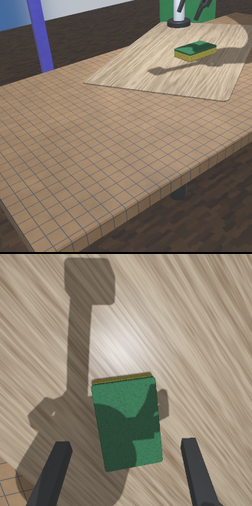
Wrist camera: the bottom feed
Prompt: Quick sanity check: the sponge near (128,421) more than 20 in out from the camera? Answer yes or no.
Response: No.

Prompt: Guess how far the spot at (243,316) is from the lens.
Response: About 221 mm.

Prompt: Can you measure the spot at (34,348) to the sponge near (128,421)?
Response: Around 130 mm.

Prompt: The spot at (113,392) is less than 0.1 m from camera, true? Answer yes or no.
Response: No.

